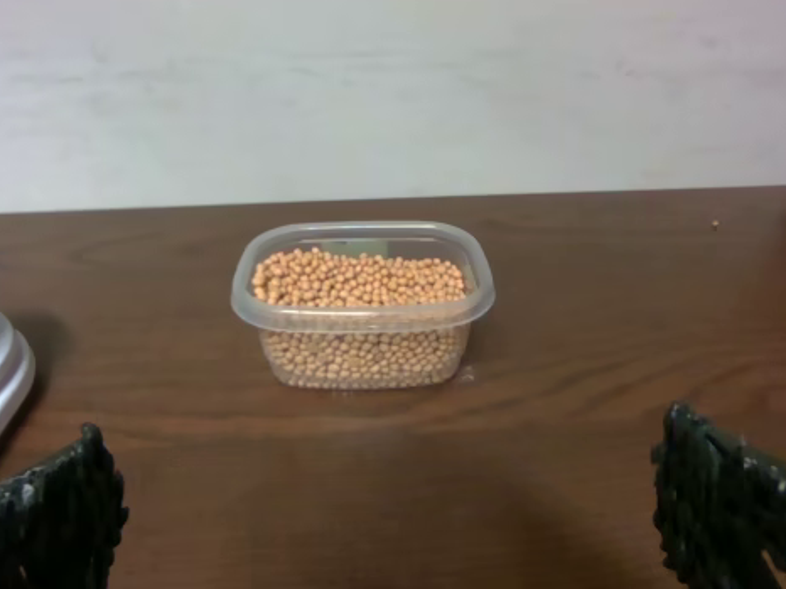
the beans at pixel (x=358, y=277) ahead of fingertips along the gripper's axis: 0.27 m.
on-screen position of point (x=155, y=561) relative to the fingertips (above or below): Below.
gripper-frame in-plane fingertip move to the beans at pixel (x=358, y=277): Left by 0.01 m and down by 0.08 m.
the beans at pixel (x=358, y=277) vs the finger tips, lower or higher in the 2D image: Higher.
